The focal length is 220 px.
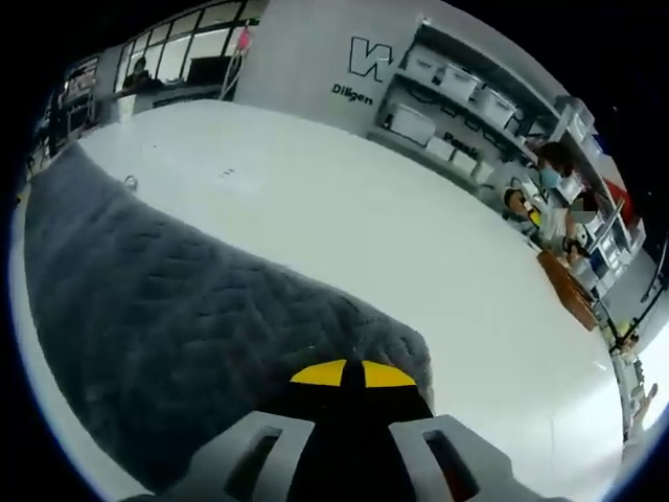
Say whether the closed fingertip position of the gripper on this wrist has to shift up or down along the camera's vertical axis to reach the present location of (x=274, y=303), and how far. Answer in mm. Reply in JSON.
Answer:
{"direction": "up", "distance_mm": 29}

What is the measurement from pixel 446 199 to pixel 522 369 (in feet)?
1.45

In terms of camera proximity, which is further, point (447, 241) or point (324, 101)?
point (324, 101)

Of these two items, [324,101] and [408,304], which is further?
[324,101]

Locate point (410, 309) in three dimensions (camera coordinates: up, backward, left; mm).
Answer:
(-43, -189, -57)

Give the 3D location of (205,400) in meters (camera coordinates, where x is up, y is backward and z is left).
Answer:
(-0.066, -0.073, 0.067)

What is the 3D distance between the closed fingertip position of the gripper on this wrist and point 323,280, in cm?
7.0

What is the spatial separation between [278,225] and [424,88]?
2.04 meters

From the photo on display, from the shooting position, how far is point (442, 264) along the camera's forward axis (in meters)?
0.27

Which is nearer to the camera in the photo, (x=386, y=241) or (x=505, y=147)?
(x=386, y=241)

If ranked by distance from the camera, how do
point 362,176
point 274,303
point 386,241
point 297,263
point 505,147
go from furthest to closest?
point 505,147 → point 362,176 → point 386,241 → point 297,263 → point 274,303

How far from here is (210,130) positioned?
13.87 inches

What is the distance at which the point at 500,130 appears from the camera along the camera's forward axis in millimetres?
1243

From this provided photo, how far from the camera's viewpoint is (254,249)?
0.17 meters

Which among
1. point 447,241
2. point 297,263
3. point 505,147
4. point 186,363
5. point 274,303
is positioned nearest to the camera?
point 186,363

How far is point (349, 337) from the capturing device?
0.423 ft

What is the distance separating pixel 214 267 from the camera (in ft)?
0.43

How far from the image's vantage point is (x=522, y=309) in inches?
10.81

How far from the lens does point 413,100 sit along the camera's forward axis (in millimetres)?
1757

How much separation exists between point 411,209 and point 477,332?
0.745 feet

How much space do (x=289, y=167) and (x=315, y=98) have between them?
2280mm

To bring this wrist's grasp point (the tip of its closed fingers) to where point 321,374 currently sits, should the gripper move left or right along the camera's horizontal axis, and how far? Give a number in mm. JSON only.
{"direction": "left", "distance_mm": 23}

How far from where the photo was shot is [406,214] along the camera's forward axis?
33.1 cm

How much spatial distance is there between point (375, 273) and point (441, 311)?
0.253 feet

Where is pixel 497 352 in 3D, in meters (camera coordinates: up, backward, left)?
(-0.100, -0.185, -0.164)

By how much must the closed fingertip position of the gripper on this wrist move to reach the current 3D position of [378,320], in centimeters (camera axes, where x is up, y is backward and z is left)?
(1.4, -1.9, -1.1)

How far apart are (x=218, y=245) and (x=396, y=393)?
0.15 metres
